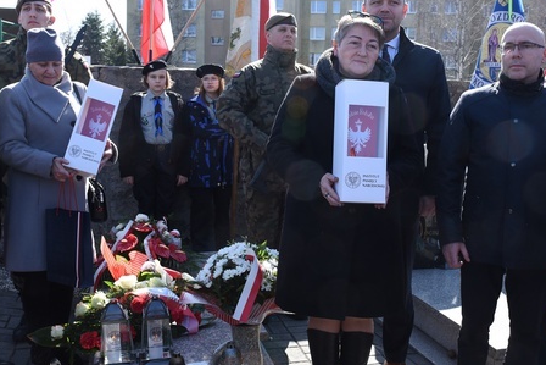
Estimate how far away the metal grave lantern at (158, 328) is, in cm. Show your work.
Endpoints: (155, 296), (155, 361)
Physical size ≈ 36.9 cm
Size in the image = 361 − 296 = 65 px
Focal length ≈ 640 px
Depth = focal length × physical size ÷ size in the image = 640 × 36.9 ÷ 65 = 363.3 cm
